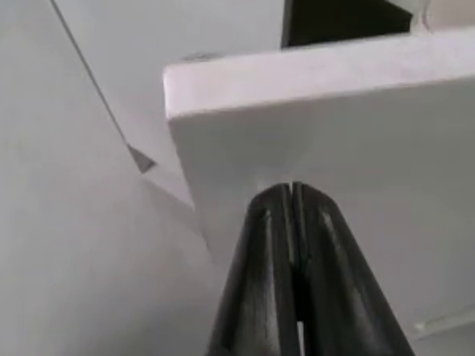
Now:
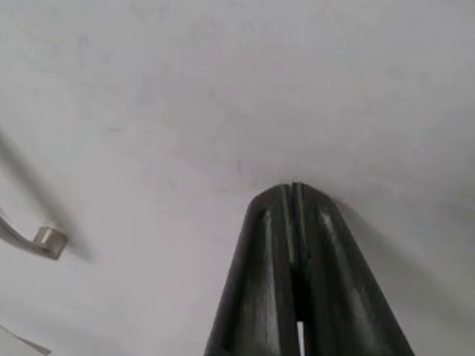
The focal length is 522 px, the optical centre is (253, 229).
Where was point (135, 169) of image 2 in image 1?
out of view
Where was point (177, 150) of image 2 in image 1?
out of view
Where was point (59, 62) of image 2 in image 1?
out of view
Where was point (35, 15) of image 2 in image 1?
out of view
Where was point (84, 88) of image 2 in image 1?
out of view
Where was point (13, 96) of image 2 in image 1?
out of view
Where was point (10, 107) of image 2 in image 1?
out of view
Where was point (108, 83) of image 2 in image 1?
out of view
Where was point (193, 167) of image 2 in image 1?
out of view
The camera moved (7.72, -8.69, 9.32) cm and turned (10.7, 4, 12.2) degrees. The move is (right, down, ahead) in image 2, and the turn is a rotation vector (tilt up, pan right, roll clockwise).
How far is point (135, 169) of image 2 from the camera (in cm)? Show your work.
In image 1: out of view, so can't triangulate
Depth ~ 20.1 cm
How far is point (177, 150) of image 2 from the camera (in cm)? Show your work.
In image 1: out of view, so can't triangulate
Depth ~ 17.9 cm
